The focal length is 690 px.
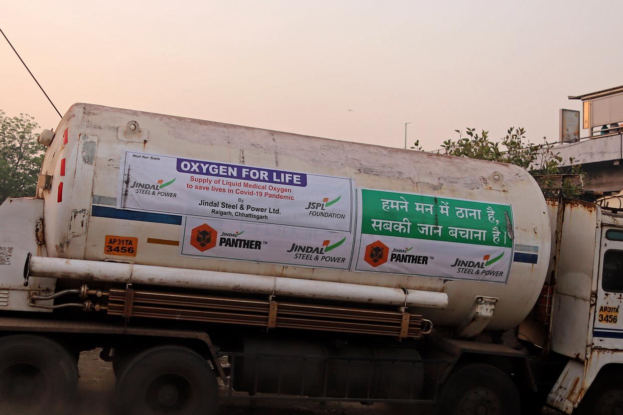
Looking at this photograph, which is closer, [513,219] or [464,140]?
[513,219]

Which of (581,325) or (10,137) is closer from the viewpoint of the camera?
(581,325)

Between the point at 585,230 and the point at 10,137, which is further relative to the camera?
the point at 10,137

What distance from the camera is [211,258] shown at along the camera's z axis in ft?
25.2

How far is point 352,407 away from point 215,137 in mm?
4988

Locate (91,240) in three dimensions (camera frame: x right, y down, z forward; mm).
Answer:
(-2347, 348, 7390)

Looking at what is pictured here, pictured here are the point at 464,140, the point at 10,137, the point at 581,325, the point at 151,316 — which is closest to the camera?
the point at 151,316

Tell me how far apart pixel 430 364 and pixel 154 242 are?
379cm

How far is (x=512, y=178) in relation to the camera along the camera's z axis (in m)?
9.12

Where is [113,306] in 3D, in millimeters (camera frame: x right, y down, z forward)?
(-2108, 1057, 7367)

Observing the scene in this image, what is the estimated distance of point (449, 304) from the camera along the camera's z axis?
8.66 metres

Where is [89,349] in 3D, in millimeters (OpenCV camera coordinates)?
(-2508, 1605, 7839)

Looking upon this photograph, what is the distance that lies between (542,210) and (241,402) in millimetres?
4751

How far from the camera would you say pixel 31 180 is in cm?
5524

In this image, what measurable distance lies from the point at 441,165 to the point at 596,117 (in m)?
26.9

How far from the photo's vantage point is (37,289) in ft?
24.8

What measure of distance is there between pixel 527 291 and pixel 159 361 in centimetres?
464

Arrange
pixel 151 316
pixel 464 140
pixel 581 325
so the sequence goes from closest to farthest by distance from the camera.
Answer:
pixel 151 316
pixel 581 325
pixel 464 140

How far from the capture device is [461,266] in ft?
27.9

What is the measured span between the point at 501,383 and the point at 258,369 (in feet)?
10.2

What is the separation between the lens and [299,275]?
8.00 meters

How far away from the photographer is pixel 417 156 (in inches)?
352

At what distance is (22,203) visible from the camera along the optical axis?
7.81 metres
